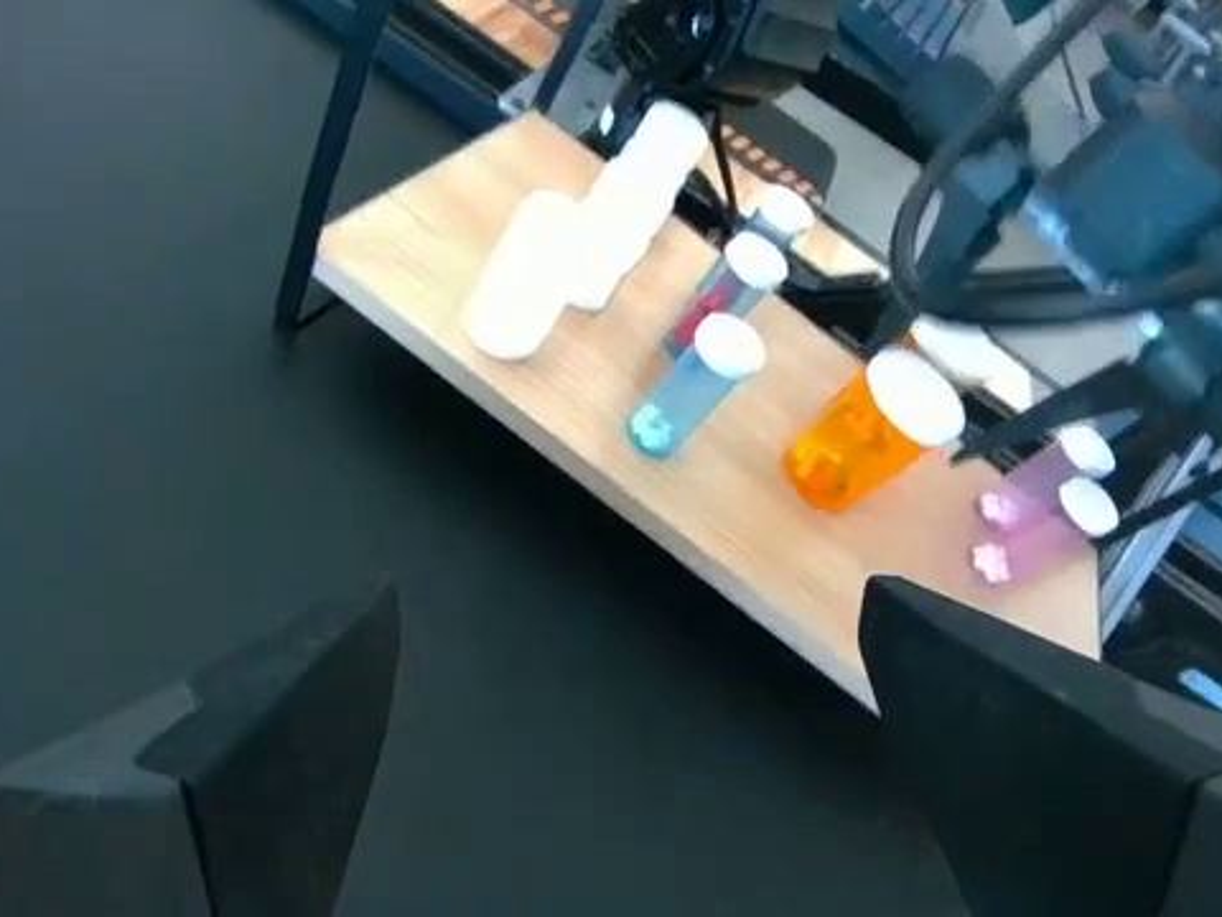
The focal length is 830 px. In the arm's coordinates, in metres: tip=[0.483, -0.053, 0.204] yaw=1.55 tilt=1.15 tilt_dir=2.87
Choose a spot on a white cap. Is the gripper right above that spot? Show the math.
White cap: at (917, 398)
Going straight down, the gripper lands: below the image
Error right in the image ≈ 0.183 m
Error up in the image ≈ 0.184 m
Image right, in the arm's axes = (cos(yaw), sin(yaw)) = (cos(1.55), sin(1.55)) = (0.021, 1.000)
Image up, in the arm's axes = (-sin(yaw), cos(yaw)) = (-1.000, 0.021)
Move = error right × image right + error up × image up = 0.183 × (0.021, 1.000) + 0.184 × (-1.000, 0.021) = (-0.180, 0.187) m
New position = tip + move = (0.483, -0.053) + (-0.180, 0.187) = (0.303, 0.134) m
Length of the move = √((-0.180)² + 0.187²) = 0.260 m
Lined up (within 0.02 m)? 0.260 ≥ 0.02, so no
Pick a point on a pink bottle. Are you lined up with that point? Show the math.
Pink bottle: at (1014, 556)
Going straight down, the gripper lands: below the image
Error right in the image ≈ 0.287 m
Error up in the image ≈ 0.168 m
Image right, in the arm's axes = (cos(yaw), sin(yaw)) = (cos(1.55), sin(1.55)) = (0.021, 1.000)
Image up, in the arm's axes = (-sin(yaw), cos(yaw)) = (-1.000, 0.021)
Move = error right × image right + error up × image up = 0.287 × (0.021, 1.000) + 0.168 × (-1.000, 0.021) = (-0.162, 0.291) m
New position = tip + move = (0.483, -0.053) + (-0.162, 0.291) = (0.321, 0.238) m
Length of the move = √((-0.162)² + 0.291²) = 0.333 m
Lined up (within 0.02 m)? 0.333 ≥ 0.02, so no
